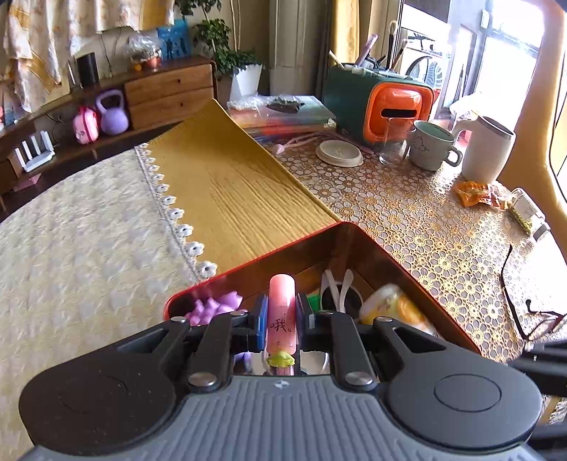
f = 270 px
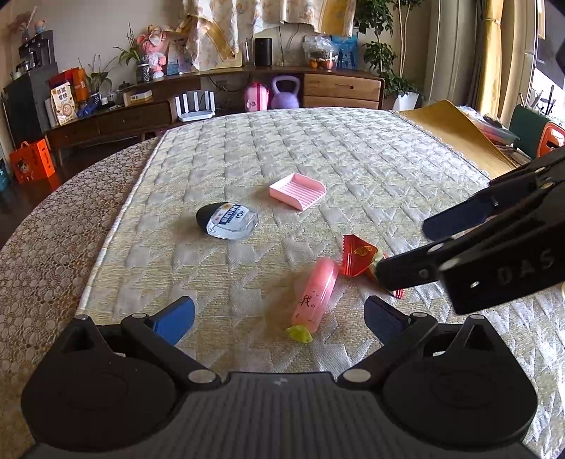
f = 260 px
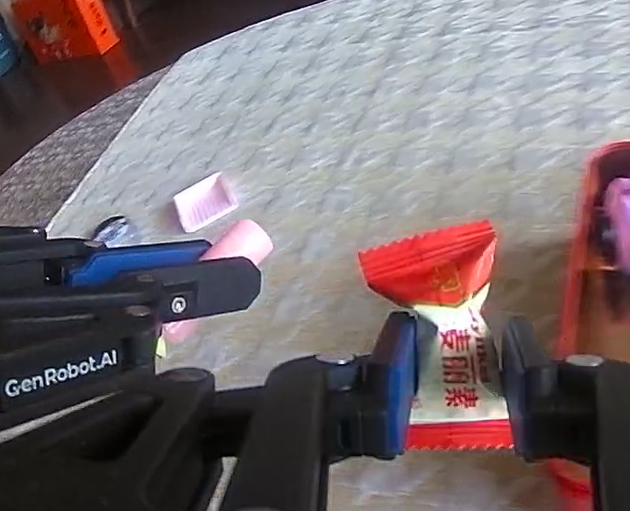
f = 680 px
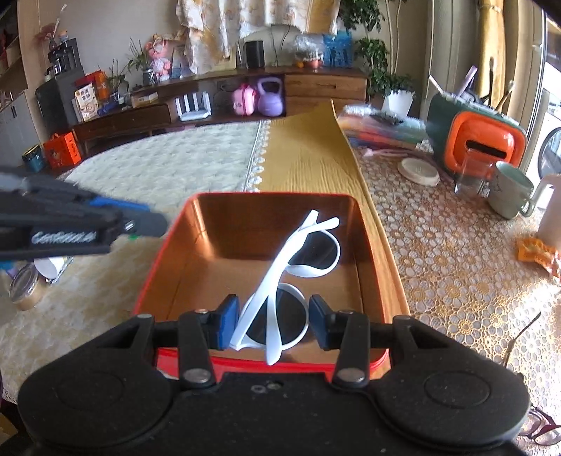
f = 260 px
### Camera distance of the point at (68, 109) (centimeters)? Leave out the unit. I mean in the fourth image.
163.0

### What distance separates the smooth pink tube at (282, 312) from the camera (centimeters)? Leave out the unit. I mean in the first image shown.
13.1

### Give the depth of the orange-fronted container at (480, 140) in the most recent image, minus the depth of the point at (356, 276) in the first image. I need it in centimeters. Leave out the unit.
7.9

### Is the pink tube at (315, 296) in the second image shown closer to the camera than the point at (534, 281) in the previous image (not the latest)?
yes

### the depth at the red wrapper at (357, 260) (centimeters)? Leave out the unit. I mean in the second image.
16.9

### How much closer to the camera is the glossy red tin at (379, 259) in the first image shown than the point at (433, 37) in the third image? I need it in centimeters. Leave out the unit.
35.9

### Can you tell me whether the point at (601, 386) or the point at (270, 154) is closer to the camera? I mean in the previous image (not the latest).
point at (601, 386)

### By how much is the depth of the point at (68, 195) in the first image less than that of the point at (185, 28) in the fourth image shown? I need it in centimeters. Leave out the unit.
96.9

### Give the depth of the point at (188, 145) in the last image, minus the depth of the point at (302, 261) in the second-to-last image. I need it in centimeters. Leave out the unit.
10.3

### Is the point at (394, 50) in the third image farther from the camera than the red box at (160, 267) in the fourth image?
yes

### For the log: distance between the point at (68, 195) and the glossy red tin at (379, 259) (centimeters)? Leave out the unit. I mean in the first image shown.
49.2

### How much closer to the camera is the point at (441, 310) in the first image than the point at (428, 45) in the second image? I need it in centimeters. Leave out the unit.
108.5

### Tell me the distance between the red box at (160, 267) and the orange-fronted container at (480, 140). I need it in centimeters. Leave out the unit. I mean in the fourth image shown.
51.9

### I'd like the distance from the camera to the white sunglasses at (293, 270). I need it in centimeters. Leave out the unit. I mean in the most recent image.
16.8

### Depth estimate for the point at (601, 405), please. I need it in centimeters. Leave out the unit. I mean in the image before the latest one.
8.0

